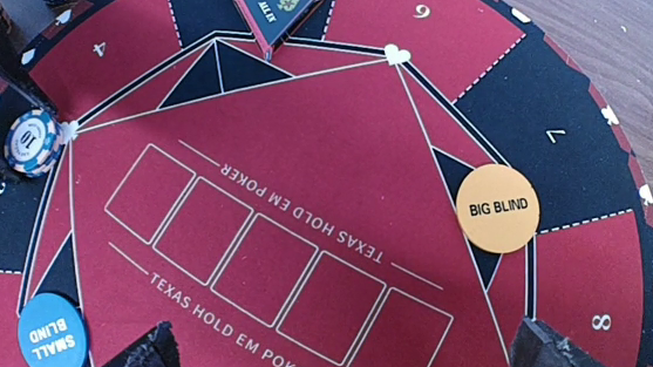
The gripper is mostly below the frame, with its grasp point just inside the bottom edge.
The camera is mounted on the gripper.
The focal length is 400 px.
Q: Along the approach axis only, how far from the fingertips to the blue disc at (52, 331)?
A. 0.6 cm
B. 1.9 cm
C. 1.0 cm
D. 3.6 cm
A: D
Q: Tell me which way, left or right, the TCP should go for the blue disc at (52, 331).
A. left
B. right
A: A
